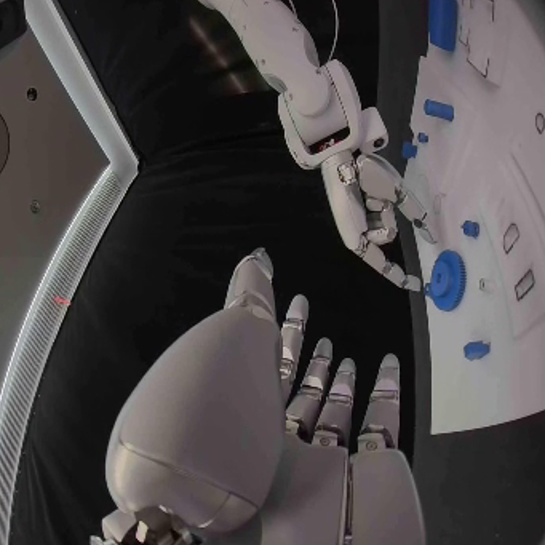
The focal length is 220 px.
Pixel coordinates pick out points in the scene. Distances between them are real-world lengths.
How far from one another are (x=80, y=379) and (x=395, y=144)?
4.541 feet

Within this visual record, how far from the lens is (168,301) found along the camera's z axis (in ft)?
2.746

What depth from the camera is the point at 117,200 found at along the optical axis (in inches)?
51.29

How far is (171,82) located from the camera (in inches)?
42.23

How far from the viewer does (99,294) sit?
946mm

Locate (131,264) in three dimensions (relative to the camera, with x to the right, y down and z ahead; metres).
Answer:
(-0.726, -0.047, 0.988)

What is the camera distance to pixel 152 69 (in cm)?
101.7

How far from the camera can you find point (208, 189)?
109.4 cm

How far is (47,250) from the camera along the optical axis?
86.1cm

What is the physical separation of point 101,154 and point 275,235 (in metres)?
1.372

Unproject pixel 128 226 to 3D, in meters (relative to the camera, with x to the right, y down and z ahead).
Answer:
(-0.865, -0.248, 1.142)

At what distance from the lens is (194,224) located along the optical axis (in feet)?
3.277

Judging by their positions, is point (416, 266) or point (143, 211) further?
point (143, 211)

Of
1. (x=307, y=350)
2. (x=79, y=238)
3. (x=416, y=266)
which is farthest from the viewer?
(x=79, y=238)

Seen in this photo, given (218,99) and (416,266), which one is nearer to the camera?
(416,266)

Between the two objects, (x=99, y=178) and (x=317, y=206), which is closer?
(x=317, y=206)

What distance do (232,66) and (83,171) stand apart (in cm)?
110.2

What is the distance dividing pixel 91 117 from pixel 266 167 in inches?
50.68

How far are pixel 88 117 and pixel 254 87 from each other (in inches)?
45.74

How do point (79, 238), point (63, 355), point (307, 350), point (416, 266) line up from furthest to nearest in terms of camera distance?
1. point (79, 238)
2. point (63, 355)
3. point (307, 350)
4. point (416, 266)

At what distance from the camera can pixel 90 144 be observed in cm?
108.5

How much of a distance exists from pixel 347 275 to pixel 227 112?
3.305 feet

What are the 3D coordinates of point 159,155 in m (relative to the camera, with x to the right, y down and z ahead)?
(-0.832, -0.739, 1.447)
